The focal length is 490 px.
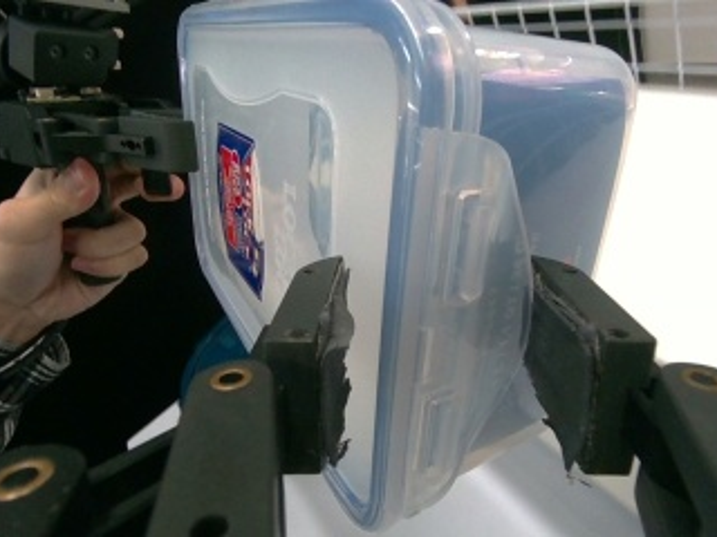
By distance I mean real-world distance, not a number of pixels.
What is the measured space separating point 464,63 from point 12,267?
0.30m

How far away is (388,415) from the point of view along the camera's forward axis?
9.3cm

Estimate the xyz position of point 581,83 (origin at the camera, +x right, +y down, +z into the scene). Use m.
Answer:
(0.049, -0.040, 0.103)

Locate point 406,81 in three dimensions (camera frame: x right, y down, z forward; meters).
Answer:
(0.008, -0.030, 0.077)

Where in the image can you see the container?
(368,168)

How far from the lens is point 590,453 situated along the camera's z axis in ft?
0.24

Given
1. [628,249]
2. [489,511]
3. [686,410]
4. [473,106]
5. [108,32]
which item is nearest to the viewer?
[686,410]

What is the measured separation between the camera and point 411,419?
0.310ft

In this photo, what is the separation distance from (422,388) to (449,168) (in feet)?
0.14

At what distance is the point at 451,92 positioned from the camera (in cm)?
7.7

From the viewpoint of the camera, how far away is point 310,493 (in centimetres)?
42.2

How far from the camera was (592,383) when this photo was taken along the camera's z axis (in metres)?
0.07

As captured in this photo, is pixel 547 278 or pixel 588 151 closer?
pixel 547 278

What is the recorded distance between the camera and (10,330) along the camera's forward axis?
32.0 centimetres

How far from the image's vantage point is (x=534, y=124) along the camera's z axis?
97 mm

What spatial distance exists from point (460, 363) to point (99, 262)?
0.28m

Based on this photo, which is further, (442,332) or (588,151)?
(588,151)

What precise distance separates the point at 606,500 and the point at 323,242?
295 mm
